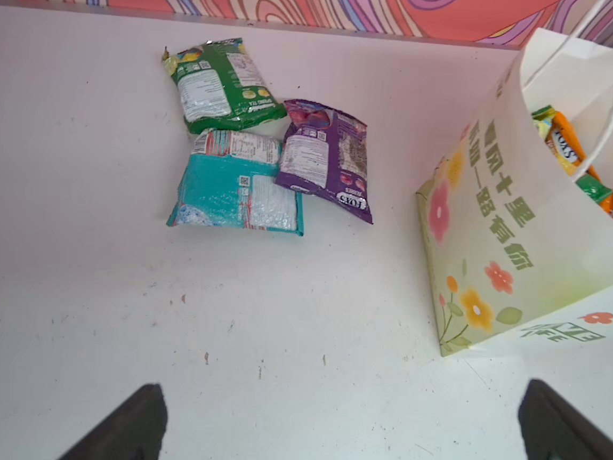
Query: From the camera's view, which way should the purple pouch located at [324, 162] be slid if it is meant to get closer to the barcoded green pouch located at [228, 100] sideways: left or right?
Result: left
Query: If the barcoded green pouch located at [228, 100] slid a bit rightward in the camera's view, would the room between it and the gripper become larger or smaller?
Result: smaller
